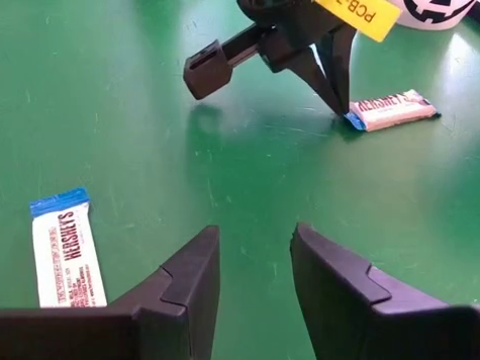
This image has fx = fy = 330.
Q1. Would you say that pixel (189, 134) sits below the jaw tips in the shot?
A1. no

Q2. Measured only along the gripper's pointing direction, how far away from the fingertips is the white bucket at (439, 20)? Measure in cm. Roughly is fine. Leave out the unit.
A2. 30

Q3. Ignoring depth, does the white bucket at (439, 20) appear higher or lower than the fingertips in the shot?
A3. higher

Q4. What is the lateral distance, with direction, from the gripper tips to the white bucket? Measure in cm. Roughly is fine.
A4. right 22

